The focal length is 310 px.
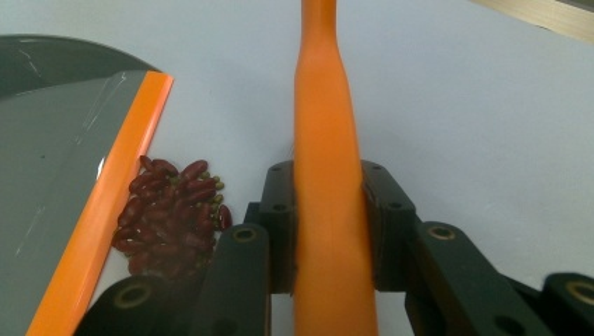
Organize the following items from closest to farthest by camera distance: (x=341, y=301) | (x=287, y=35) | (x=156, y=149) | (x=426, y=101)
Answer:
(x=341, y=301) → (x=156, y=149) → (x=426, y=101) → (x=287, y=35)

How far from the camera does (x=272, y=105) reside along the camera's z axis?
7.90 inches

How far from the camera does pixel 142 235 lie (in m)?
0.143

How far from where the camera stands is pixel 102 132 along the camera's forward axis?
0.605 ft

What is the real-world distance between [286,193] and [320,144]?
0.084 ft

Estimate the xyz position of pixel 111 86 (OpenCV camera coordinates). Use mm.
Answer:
(-125, -55, 205)

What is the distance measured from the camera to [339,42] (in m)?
0.238

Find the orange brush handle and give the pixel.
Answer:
(325,105)

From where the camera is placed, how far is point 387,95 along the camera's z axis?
209 mm

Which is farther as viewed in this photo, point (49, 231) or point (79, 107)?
point (79, 107)

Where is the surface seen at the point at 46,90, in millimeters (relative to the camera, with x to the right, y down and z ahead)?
(-167, -51, 202)

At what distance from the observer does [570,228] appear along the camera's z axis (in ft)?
0.532

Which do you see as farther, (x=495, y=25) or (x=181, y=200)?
(x=495, y=25)

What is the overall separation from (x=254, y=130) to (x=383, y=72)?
10.6cm

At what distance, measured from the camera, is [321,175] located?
0.094 m

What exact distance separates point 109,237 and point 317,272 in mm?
122

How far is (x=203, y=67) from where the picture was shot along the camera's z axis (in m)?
0.218

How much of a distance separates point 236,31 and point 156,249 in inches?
6.99

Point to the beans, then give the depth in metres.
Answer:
(173, 210), 0.151 metres
